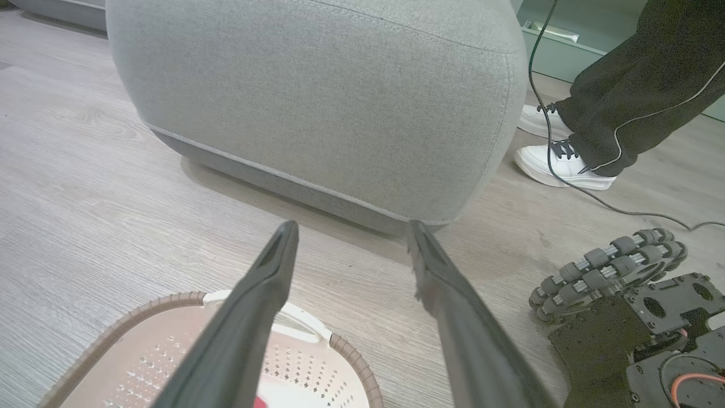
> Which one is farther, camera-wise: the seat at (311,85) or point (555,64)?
Point (555,64).
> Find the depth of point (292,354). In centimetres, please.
27 centimetres.
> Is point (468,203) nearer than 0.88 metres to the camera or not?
Yes.
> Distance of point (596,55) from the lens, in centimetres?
125 centimetres.
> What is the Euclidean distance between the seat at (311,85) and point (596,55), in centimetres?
159 centimetres.
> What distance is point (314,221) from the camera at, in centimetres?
50 centimetres.
